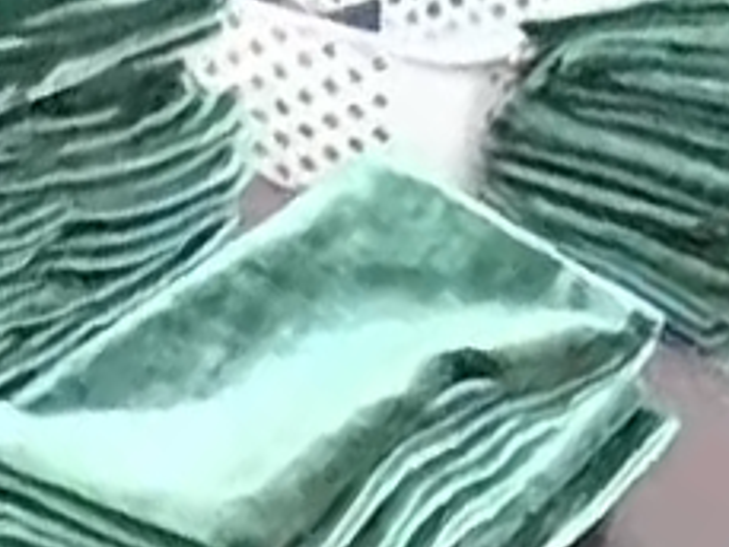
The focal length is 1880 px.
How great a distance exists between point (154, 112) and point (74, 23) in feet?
0.14

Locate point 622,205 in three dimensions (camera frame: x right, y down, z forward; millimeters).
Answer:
(92, -24, 691)

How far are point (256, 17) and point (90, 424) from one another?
0.33m

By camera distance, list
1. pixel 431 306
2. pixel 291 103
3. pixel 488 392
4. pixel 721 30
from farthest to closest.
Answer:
pixel 291 103 → pixel 721 30 → pixel 431 306 → pixel 488 392

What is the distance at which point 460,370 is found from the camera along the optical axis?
0.44 meters

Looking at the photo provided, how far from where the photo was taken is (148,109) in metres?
0.52

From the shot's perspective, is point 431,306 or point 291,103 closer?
point 431,306

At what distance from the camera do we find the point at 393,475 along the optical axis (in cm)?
41.7

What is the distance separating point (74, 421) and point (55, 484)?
0.04 meters

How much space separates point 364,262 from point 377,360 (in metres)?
0.03

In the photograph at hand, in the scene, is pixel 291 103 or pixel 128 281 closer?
pixel 128 281

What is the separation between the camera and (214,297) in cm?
47.3

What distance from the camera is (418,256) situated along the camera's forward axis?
0.50 m

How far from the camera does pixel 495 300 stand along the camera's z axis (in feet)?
1.63

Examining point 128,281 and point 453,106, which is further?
point 453,106

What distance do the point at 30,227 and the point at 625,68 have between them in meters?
0.26

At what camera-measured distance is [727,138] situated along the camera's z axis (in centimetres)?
67.0

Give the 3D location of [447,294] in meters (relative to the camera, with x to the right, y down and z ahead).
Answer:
(0.021, 0.006, 0.498)

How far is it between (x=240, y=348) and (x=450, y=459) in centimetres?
6.5

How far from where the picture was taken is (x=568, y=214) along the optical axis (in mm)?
701

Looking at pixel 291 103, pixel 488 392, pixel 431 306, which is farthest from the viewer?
pixel 291 103

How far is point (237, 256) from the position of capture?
48.6cm

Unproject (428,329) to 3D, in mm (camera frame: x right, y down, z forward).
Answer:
(16, 14, 486)
